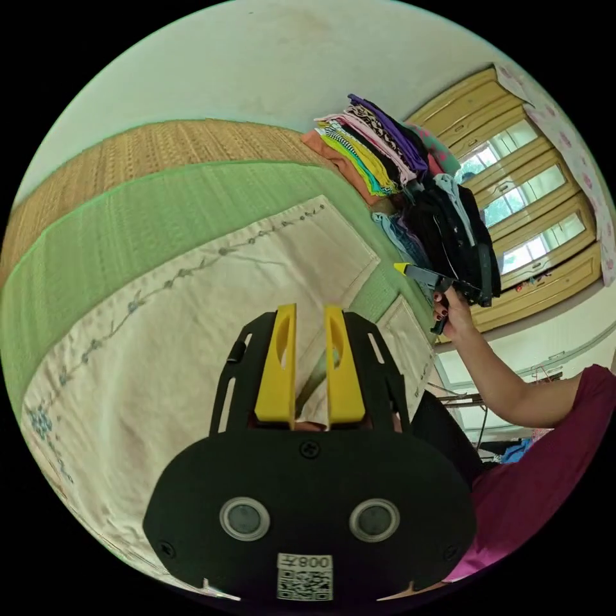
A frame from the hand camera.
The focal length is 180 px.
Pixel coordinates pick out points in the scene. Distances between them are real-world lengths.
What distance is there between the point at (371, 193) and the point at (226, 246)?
825 mm
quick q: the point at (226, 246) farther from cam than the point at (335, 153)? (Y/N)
N
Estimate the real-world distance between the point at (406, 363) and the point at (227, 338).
548 mm
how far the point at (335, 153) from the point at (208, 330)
1046 mm
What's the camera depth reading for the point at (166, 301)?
251 mm
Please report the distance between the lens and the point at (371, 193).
800 mm
